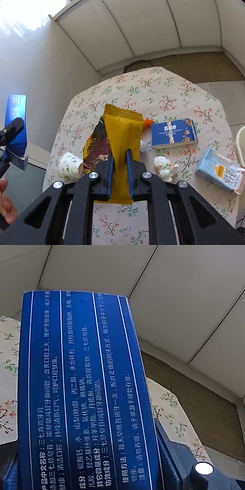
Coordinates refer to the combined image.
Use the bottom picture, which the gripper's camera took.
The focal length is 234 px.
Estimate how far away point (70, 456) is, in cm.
8.6
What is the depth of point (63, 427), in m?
0.092
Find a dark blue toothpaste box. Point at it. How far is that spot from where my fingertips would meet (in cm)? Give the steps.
Where the fingertips would meet: at (94, 427), depth ≈ 13.1 cm
Dark blue toothpaste box: at (84, 392), depth ≈ 9.9 cm
Ahead = object depth - fingertip depth = 9.9 - 13.1 = -3.2 cm
Right of the fingertips ≈ -0.4 cm
Down from the fingertips ≈ -2.4 cm
Straight-line distance = √(ahead² + right² + down²) = √((-3.2)² + (-0.4)² + (-2.4)²) = 4.0 cm
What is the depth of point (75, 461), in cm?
8.5
